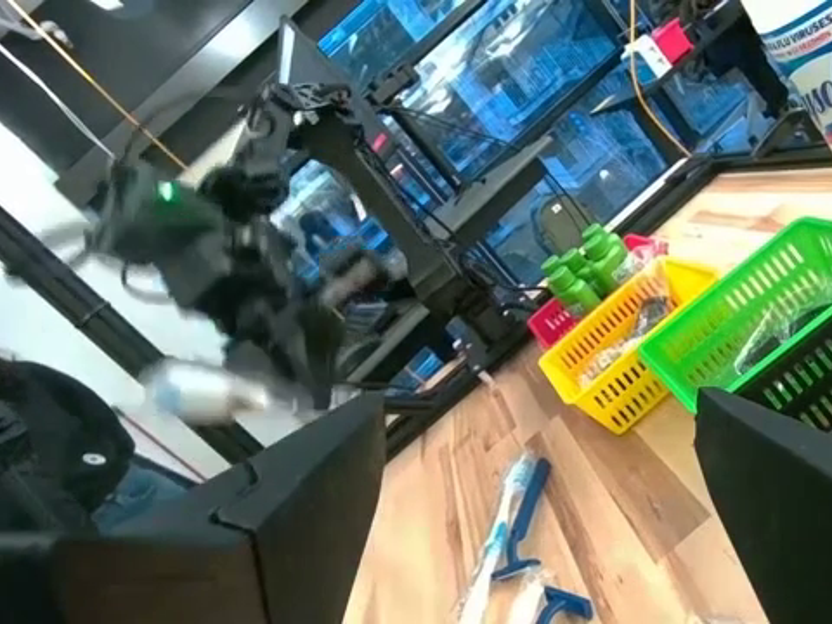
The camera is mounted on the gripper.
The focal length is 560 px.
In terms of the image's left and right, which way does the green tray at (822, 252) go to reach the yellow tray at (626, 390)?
left
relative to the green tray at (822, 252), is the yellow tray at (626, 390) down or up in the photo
down
